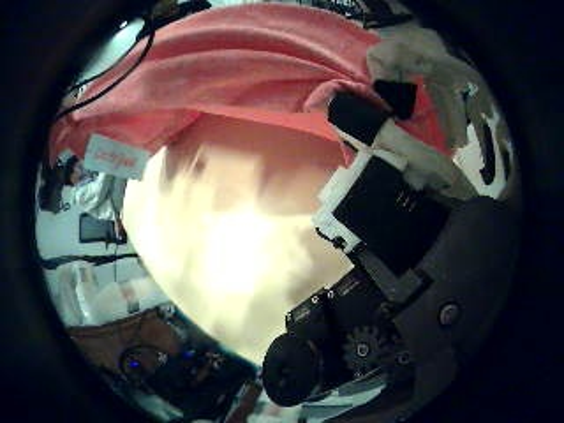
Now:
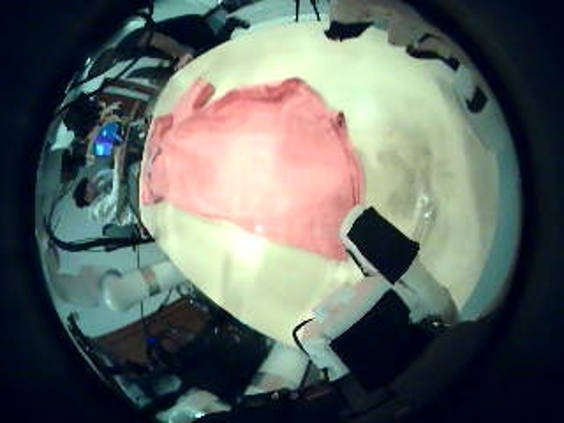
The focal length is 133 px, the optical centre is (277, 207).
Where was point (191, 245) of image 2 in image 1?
[184, 270]
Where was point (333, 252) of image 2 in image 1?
hidden
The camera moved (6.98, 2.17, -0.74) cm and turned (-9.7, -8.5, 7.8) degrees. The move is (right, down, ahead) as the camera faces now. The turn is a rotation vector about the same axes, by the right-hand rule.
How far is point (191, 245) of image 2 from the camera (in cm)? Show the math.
In image 1: (184, 270)
Lens distortion: too large to triangulate
Depth by eye ≈ 29.1 cm
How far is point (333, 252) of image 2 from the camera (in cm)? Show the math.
In image 1: hidden, so can't triangulate
Depth by eye ≈ 15.3 cm
